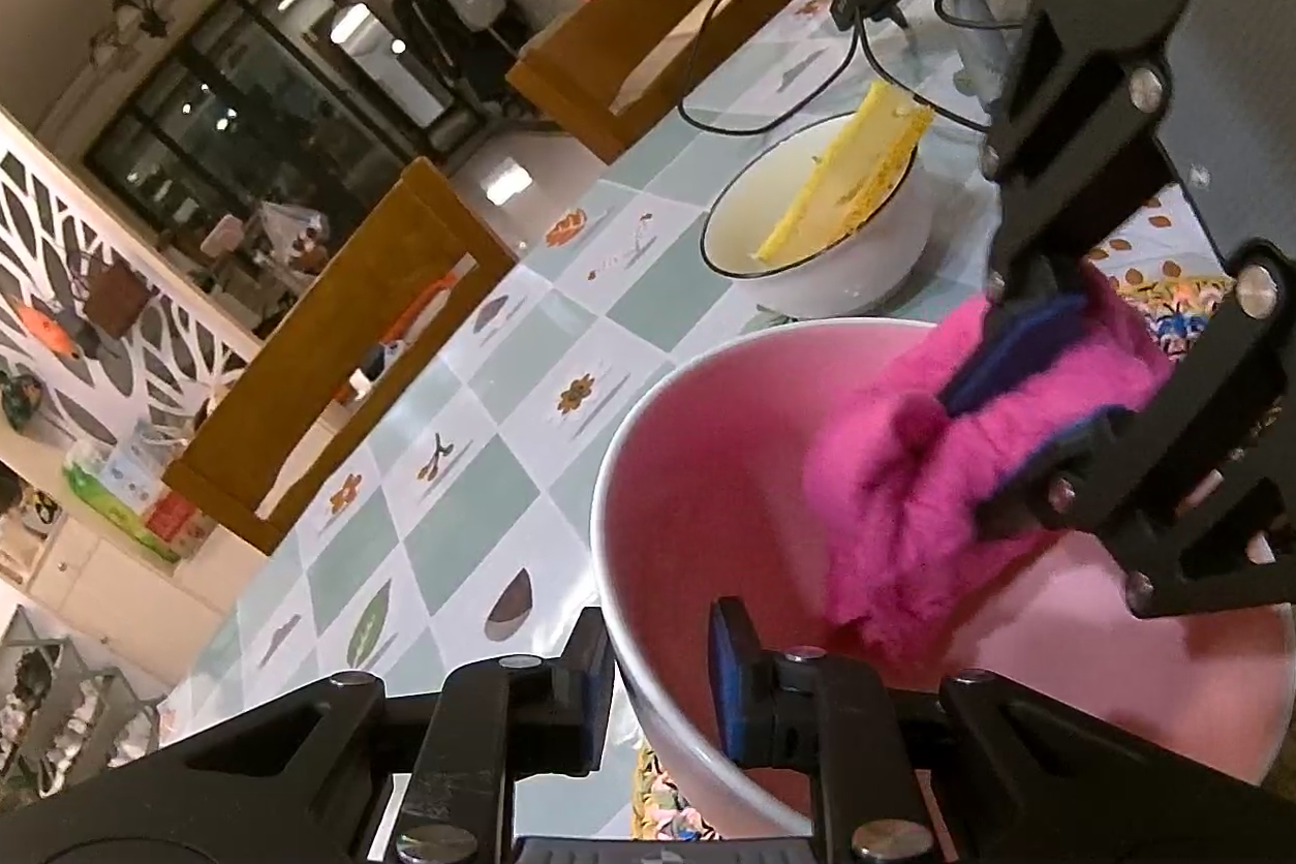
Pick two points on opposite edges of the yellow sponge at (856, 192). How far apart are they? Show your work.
Actual size ≈ 3.1 cm
Edge pixels: (815, 163), (879, 209)
Apparent size = sqrt((879 - 815)^2 + (209 - 163)^2) = 79 px
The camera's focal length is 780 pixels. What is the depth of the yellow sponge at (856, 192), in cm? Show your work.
Depth = focal length * actual size / apparent size = 780 * 3.1 / 79 = 30.6 cm
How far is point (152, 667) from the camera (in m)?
2.20
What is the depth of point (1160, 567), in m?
0.10
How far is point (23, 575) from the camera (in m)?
1.89
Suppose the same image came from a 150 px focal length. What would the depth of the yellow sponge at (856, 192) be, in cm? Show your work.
Depth = focal length * actual size / apparent size = 150 * 3.1 / 79 = 5.9 cm
